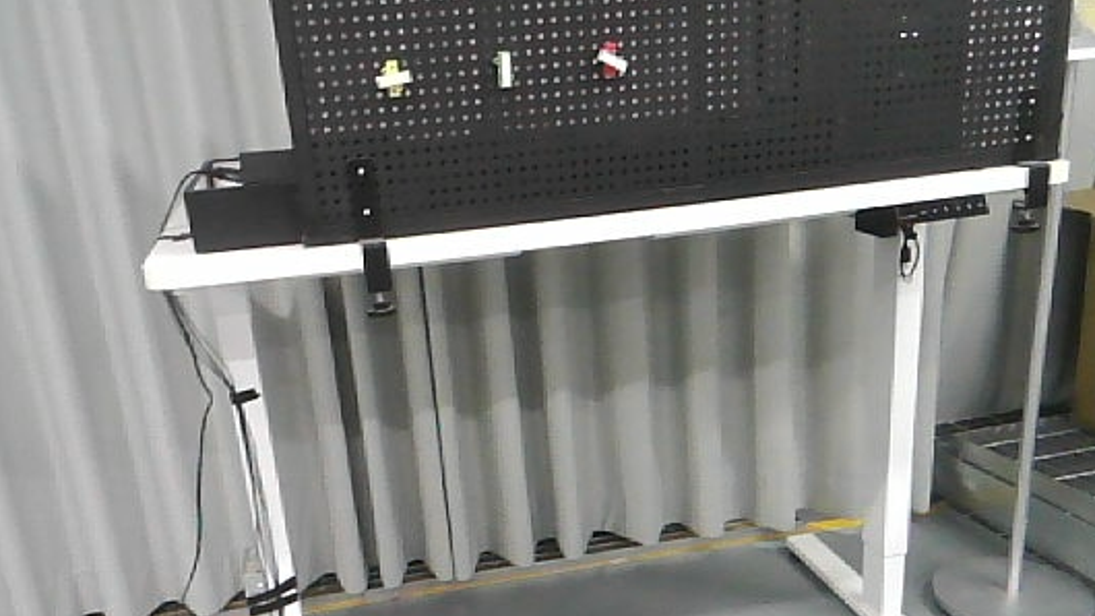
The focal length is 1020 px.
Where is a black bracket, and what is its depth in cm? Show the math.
Pixel: (366, 209)
Edges: (359, 159), (384, 314)
Size in pixels = √((384 - 359)² + (314 - 159)²) = 157 px
True size ≈ 17.7 cm
Distance from the camera = focal length × true size / size in pixels = 1020 × 17.7 / 157 = 115.0 cm
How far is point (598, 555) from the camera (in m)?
2.177
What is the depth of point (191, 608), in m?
2.039
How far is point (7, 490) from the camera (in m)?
1.890
